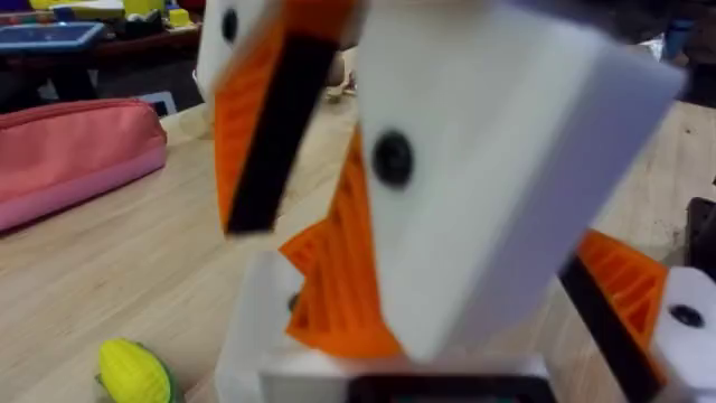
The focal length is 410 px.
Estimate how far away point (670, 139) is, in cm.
64.5
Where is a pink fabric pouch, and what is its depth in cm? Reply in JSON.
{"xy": [67, 151], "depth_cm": 45.2}
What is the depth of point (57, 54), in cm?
118.1
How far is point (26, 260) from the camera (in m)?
0.393
